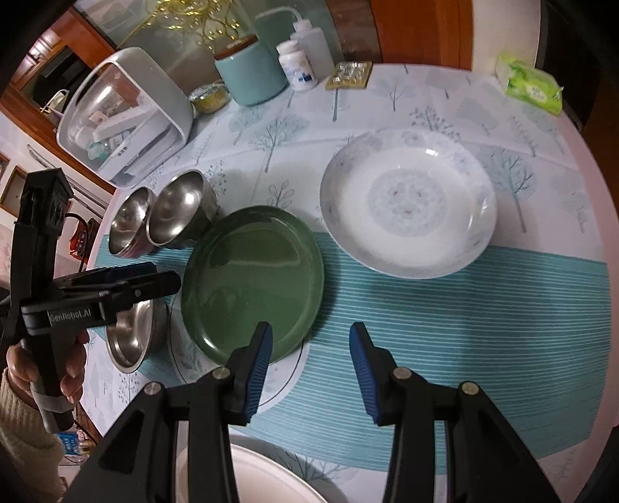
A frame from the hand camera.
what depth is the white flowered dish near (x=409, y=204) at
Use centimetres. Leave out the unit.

22.0

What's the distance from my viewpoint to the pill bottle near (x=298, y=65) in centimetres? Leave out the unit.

29.0

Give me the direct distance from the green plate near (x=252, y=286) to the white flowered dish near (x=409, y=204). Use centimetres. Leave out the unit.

18.3

